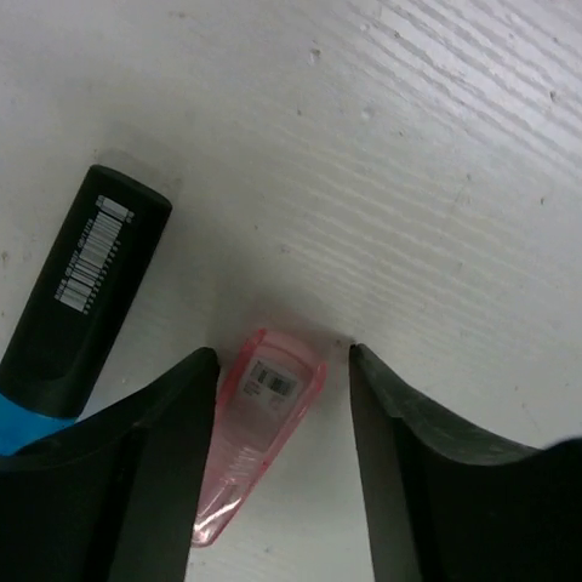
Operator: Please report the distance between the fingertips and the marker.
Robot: 2.4 inches
